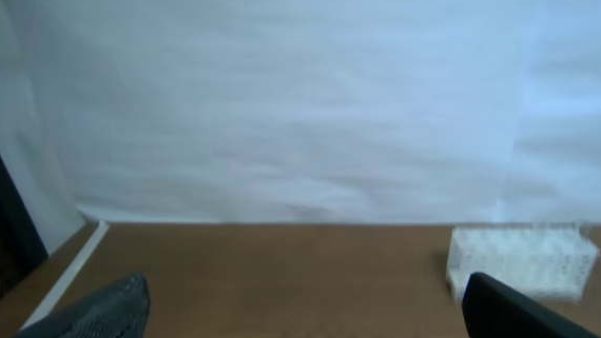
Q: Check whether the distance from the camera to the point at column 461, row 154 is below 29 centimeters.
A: No.
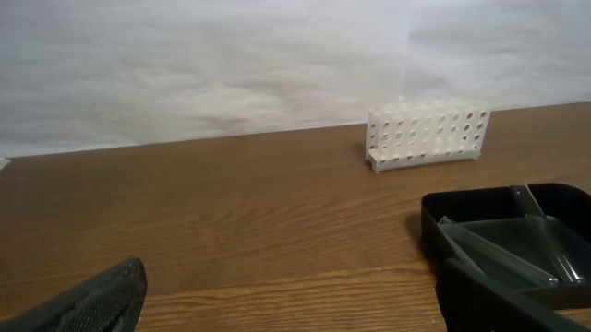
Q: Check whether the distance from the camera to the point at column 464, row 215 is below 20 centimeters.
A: No.
